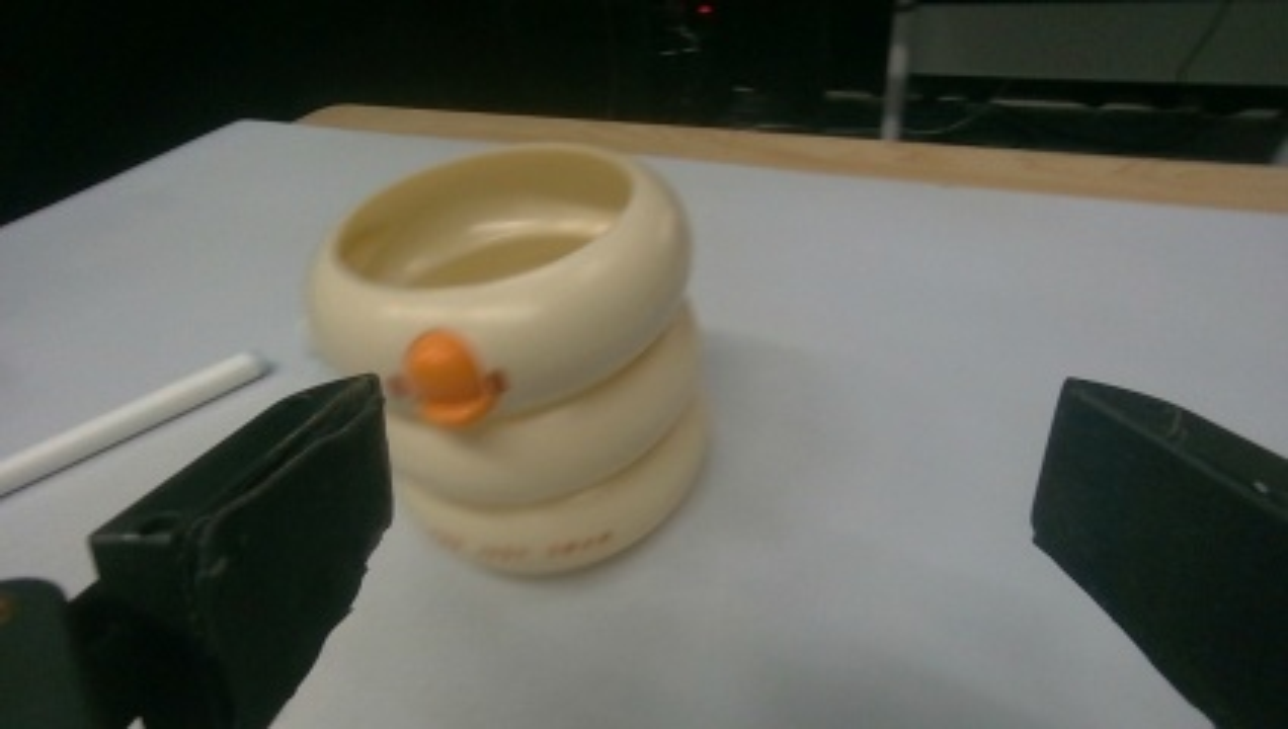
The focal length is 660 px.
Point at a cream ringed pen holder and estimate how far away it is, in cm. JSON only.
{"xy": [578, 402], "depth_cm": 15.9}
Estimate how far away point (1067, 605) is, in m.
0.174
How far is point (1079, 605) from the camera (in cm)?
17.4
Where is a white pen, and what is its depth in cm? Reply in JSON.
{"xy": [244, 369], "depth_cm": 29.0}
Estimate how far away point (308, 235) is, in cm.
39.8
